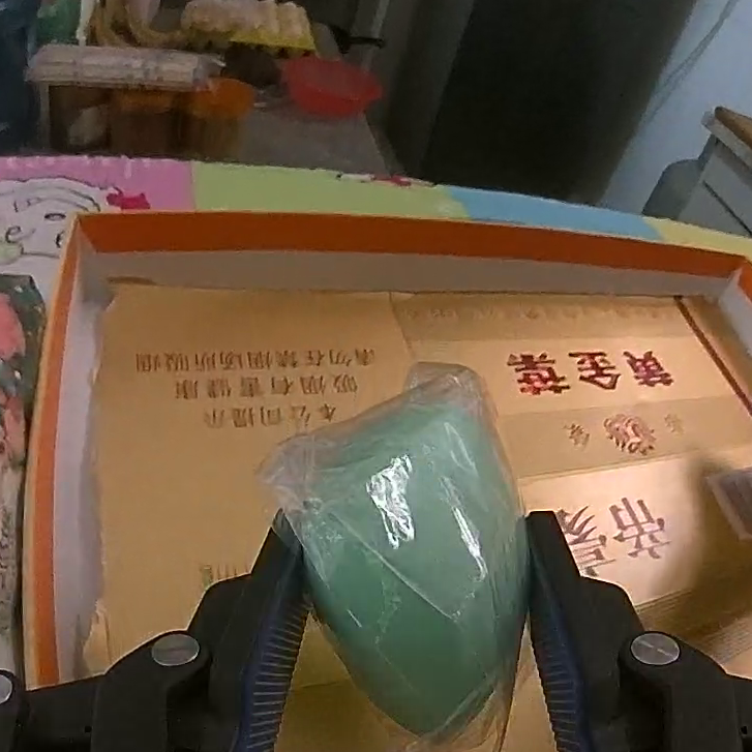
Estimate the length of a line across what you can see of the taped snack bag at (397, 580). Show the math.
Real size: about 3.5 cm
Edges: (316, 612), (523, 531)
Apparent size = sqrt((523 - 316)^2 + (612 - 531)^2) = 222 px
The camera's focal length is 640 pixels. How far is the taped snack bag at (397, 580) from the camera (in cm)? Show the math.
Distance = focal length * real size / apparent size = 640 * 3.5 / 222 = 10.1 cm
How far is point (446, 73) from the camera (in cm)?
169.0
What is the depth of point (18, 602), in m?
0.093
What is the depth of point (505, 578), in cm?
9.3
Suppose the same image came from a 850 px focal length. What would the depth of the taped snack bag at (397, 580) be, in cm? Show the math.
Distance = focal length * real size / apparent size = 850 * 3.5 / 222 = 13.4 cm
